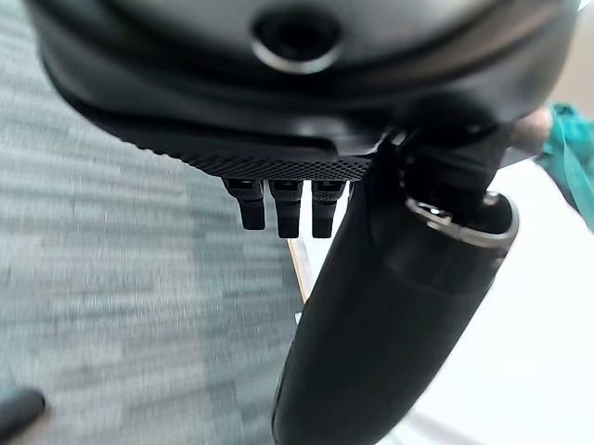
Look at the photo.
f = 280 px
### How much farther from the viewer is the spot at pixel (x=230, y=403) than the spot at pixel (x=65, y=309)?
8.4 centimetres.

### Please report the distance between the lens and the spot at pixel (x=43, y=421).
41.6 centimetres.

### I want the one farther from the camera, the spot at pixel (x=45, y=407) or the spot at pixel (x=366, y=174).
The spot at pixel (x=45, y=407).

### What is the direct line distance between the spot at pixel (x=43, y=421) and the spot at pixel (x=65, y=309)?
17.6 centimetres.

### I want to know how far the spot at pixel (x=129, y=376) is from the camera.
51.2 centimetres.

